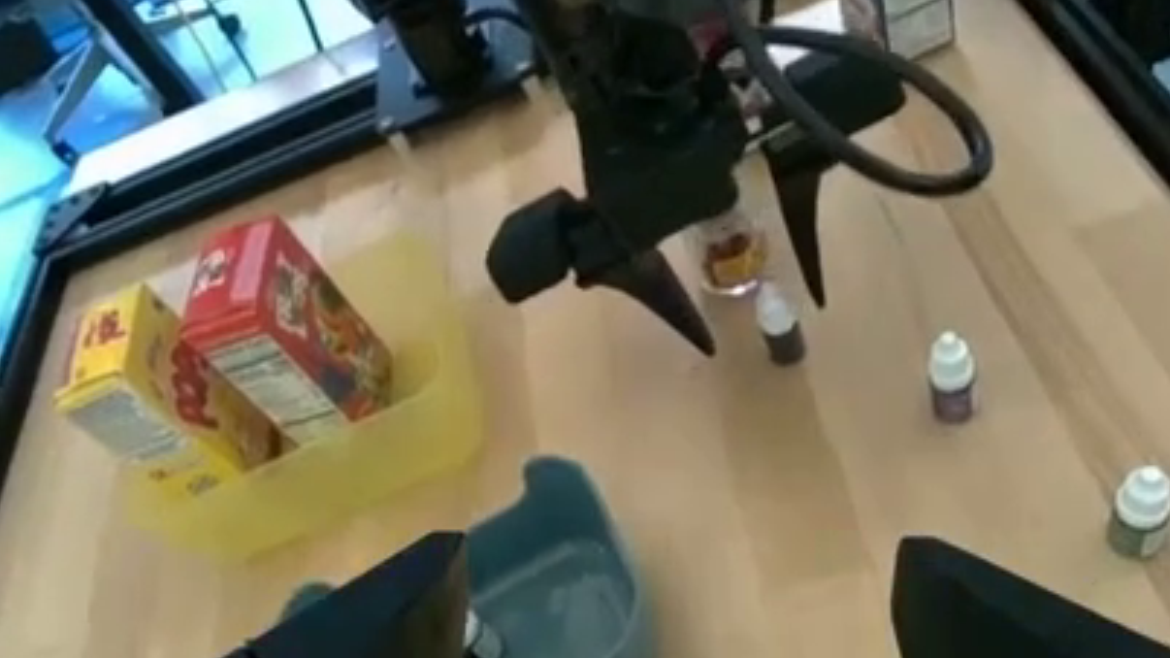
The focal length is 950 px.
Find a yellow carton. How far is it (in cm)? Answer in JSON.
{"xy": [146, 397], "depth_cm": 45.0}
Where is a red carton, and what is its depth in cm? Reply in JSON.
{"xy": [275, 327], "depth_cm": 44.7}
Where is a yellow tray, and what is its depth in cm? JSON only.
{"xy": [397, 446], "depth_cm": 46.9}
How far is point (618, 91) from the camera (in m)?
0.362
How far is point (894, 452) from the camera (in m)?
0.417
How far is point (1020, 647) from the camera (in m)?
0.080
